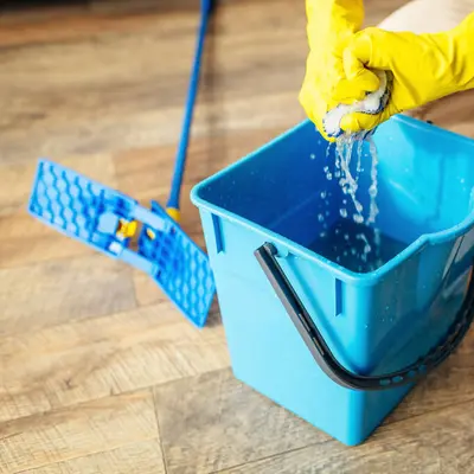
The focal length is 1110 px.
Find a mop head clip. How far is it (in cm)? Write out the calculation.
Position in the image: (119, 234)
Endpoints: (36, 177), (213, 293)
Apparent size = √((213 − 36)² + (293 − 177)²) = 212 px
Physical size ≈ 29.5 cm
Depth = focal length × physical size / apparent size = 1110 × 29.5 / 212 = 154.5 cm
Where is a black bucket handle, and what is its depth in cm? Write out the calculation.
Position in the image: (388, 378)
Endpoints: (293, 321), (471, 324)
Apparent size = √((471 − 293)² + (324 − 321)²) = 178 px
Physical size ≈ 19.8 cm
Depth = focal length × physical size / apparent size = 1110 × 19.8 / 178 = 123.5 cm
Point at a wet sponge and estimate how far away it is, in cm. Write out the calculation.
Position in the image: (359, 107)
Endpoints: (324, 129), (391, 84)
Apparent size = √((391 − 324)² + (129 − 84)²) = 81 px
Physical size ≈ 8.9 cm
Depth = focal length × physical size / apparent size = 1110 × 8.9 / 81 = 122.0 cm
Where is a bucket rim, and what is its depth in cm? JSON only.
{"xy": [337, 267], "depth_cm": 116.3}
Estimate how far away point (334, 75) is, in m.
1.195
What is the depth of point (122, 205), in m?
1.538
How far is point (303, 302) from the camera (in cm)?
125.7
